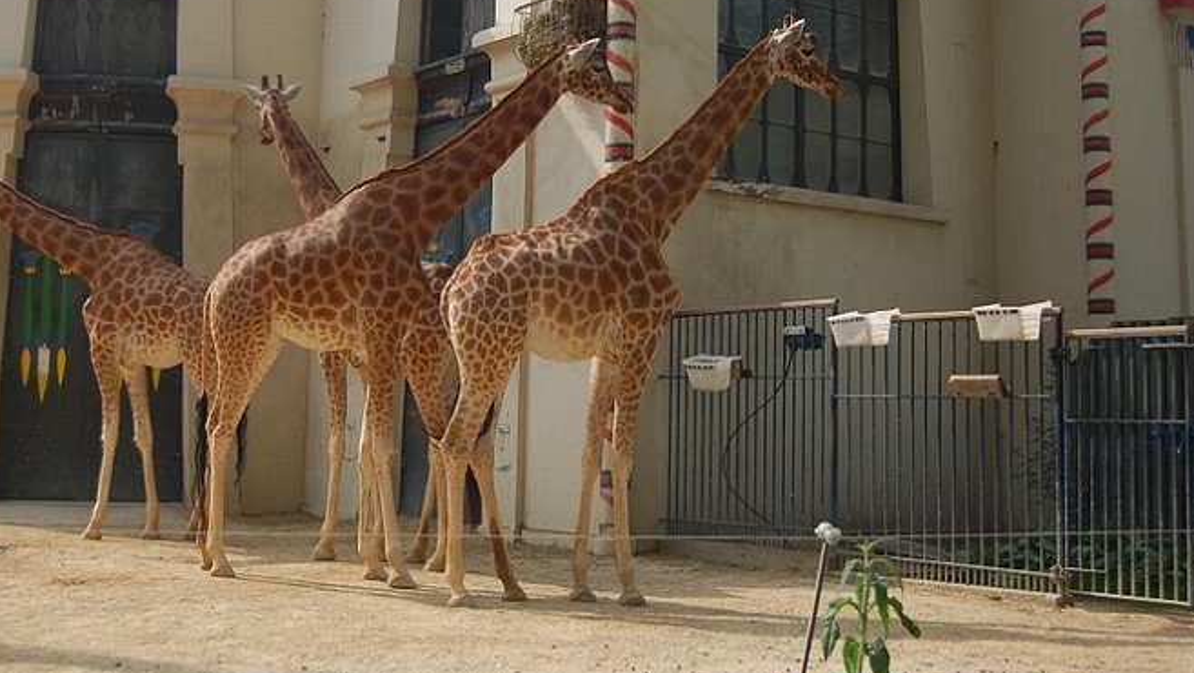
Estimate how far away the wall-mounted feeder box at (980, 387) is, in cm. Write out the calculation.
Edge pixels: (945, 386), (1007, 386)
Real size: about 38.6 cm
Size in pixels = 1007 - 945 = 62 px
Focal length: about 1420 px
Depth = focal length * real size / size in pixels = 1420 * 38.6 / 62 = 884.1 cm
